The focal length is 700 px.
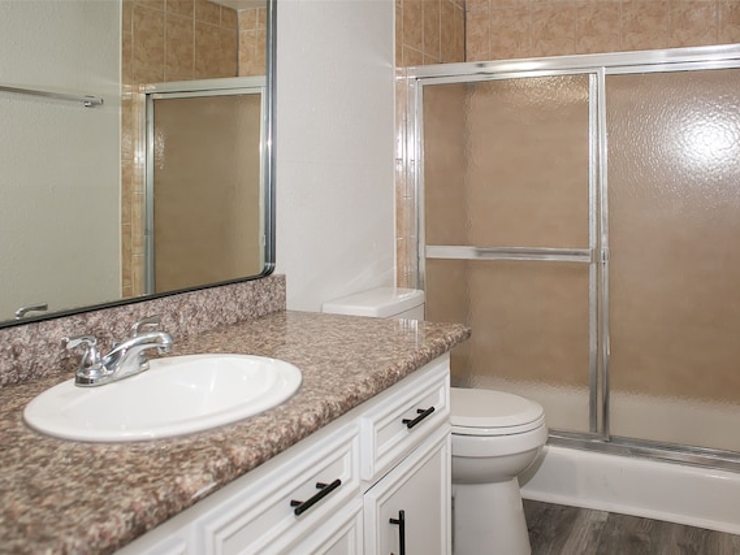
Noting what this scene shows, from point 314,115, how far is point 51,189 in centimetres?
105

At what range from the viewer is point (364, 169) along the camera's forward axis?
8.33 ft

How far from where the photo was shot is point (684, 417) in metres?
2.63

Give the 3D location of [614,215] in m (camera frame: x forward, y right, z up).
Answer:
(2.64, 0.92, 0.23)

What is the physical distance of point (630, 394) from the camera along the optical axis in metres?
2.68

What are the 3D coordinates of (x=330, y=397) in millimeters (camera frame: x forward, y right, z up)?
(1109, -61, -189)

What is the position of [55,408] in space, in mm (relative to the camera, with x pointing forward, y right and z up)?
(1040, -463, -193)

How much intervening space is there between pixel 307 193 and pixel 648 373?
1.47m

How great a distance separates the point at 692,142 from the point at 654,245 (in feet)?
1.27

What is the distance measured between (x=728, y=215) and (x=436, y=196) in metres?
1.08

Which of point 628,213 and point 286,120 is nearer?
point 286,120

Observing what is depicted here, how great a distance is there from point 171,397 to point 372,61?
1689 millimetres

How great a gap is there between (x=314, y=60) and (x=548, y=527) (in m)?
1.81

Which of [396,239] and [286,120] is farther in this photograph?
[396,239]

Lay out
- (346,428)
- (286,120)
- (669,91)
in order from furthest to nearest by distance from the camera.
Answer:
(669,91) > (286,120) > (346,428)

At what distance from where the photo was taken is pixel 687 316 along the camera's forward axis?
2568mm

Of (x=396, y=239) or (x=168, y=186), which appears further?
(x=396, y=239)

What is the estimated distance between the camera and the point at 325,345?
4.90 feet

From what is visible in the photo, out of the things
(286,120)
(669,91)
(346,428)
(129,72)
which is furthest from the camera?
(669,91)

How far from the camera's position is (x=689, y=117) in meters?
2.50

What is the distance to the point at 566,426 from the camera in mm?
2788

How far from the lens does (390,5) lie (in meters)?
2.73

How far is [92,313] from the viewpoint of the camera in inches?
53.4
